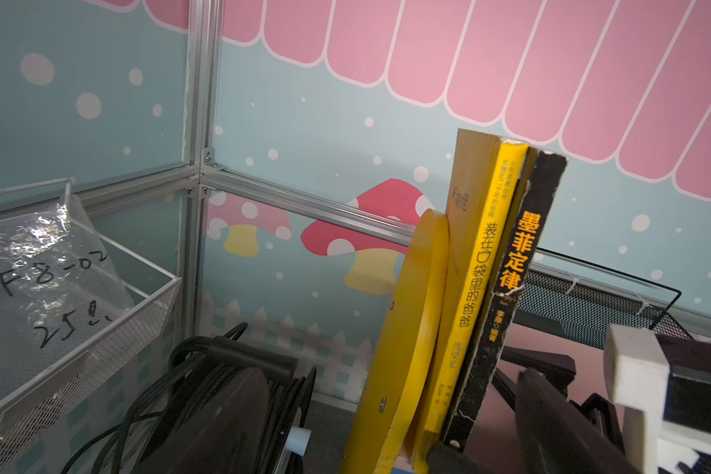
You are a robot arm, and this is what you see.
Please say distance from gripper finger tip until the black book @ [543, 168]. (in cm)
Approximately 11.1 cm.
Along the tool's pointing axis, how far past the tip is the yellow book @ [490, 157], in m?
Approximately 0.086 m.
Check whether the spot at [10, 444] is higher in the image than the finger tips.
No.
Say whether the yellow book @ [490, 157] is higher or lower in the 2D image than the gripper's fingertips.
Higher.
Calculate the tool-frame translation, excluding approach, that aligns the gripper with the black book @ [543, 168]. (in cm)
Right 7.3 cm, up 4.5 cm.
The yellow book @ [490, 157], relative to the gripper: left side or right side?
Right.
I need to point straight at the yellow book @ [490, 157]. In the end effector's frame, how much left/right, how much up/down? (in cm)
Right 5.3 cm, up 4.6 cm.
